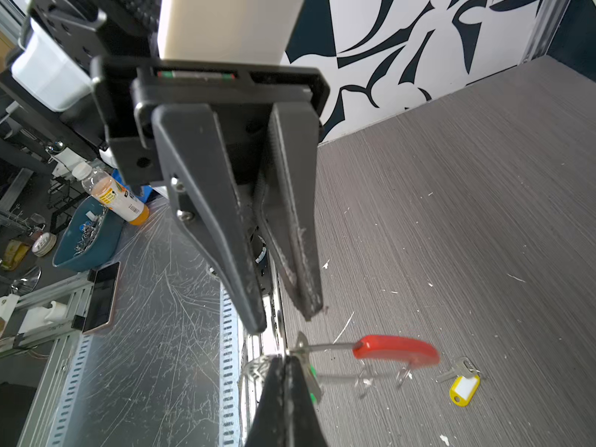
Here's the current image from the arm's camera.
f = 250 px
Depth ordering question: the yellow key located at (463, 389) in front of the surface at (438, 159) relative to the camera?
yep

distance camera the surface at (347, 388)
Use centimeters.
38.2

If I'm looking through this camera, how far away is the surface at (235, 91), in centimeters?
10.3

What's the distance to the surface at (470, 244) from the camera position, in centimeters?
44.3

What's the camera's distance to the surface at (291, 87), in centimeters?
12.0

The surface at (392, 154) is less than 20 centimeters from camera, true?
nope

